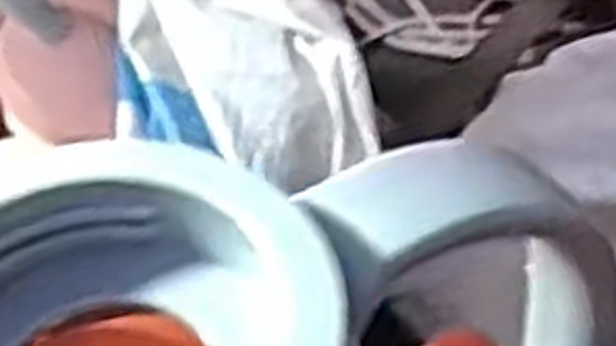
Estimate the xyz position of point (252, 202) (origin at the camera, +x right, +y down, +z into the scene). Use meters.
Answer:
(-0.010, 0.005, 0.253)

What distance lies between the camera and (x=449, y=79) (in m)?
1.242

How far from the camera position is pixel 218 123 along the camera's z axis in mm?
666

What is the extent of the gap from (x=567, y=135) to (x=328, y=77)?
11.53 inches

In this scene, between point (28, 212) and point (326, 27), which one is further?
point (326, 27)

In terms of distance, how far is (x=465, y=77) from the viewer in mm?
1238

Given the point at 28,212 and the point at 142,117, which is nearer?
the point at 28,212

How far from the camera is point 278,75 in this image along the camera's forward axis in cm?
67.7

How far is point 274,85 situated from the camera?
67.4 cm

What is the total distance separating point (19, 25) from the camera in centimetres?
70.1

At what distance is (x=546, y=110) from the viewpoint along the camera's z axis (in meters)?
0.954

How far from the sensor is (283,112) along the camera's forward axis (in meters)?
0.673

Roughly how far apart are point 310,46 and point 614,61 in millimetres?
352

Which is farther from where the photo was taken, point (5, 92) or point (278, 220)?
point (5, 92)

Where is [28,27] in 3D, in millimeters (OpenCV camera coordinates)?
(-138, -71, 701)

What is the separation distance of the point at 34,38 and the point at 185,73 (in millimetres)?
85

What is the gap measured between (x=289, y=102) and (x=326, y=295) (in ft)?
1.448

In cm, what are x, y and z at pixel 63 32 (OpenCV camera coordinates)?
(-12.2, -7.0, 71.0)

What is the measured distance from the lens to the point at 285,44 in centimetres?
68.0

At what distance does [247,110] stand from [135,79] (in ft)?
0.181

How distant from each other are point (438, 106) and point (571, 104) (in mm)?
273
